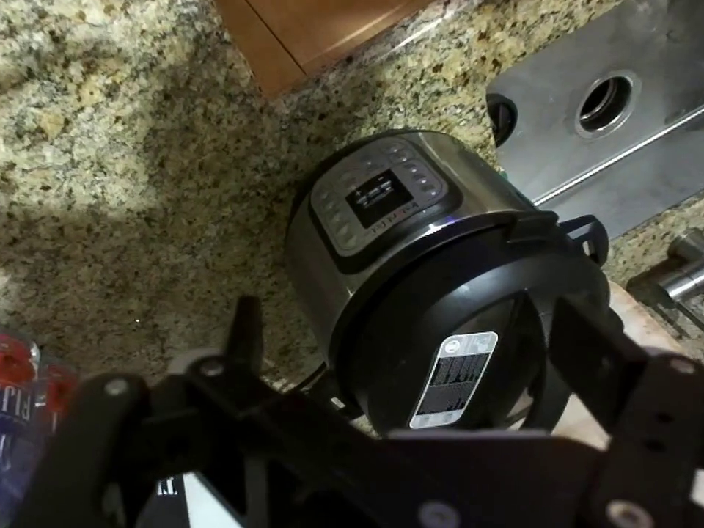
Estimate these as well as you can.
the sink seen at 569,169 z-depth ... 0.944 metres
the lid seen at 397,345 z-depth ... 0.395 metres
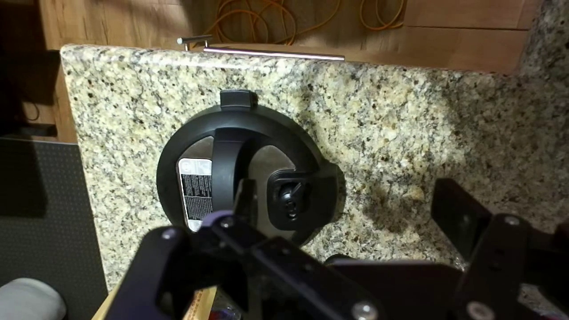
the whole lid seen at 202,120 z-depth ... 0.388 metres
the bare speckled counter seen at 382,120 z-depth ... 0.404 metres
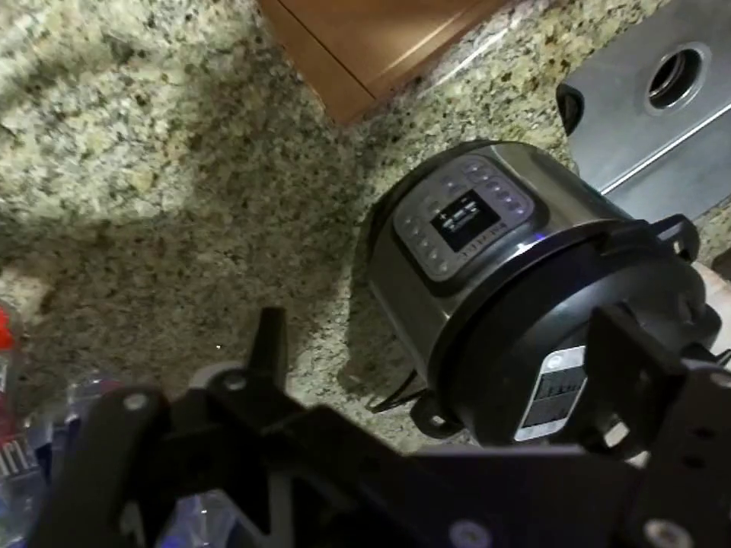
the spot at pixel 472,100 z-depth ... 0.540 metres
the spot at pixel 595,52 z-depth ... 0.564 metres
